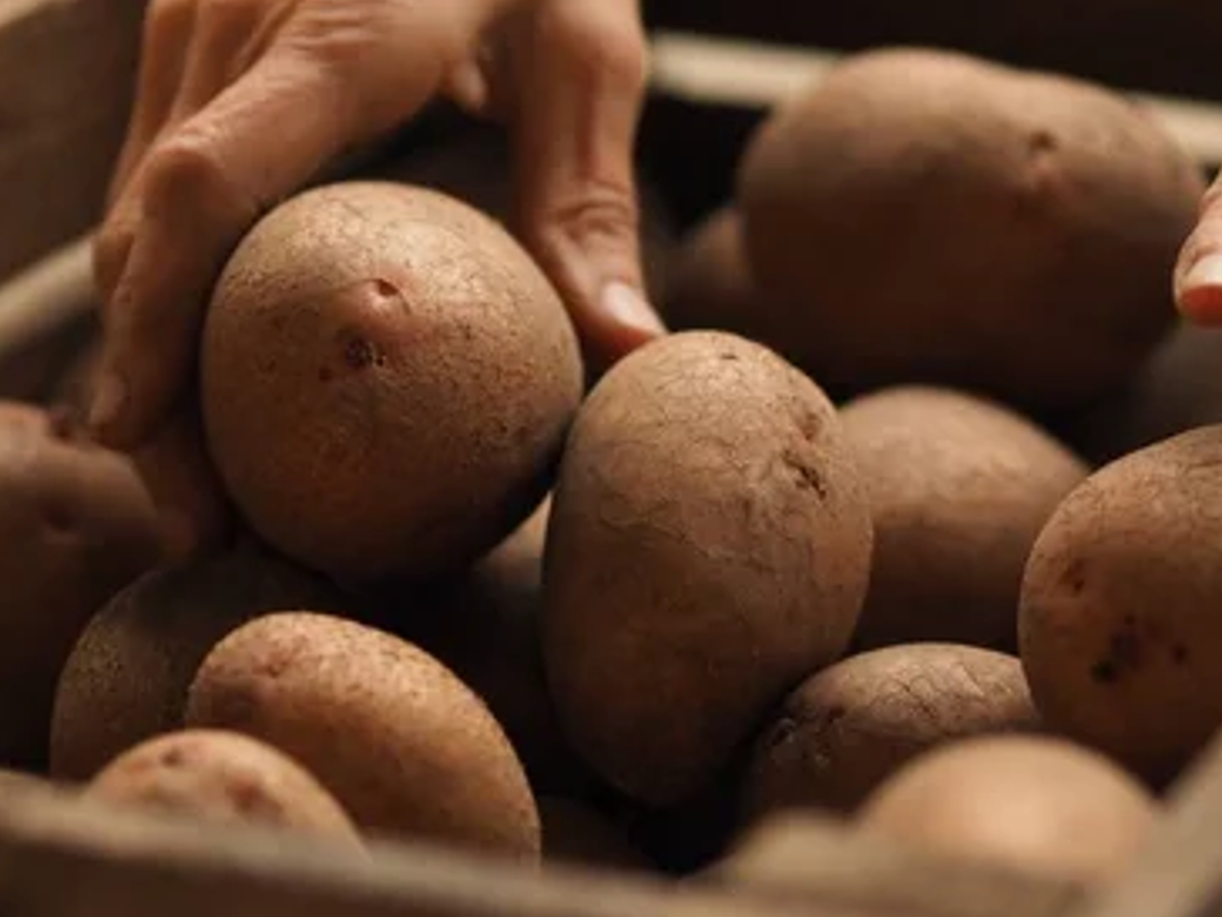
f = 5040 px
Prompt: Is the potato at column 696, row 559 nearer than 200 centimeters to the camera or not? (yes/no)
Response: yes

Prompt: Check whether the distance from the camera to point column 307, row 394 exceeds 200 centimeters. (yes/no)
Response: no

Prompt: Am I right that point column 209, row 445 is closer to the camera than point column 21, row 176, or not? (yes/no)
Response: yes

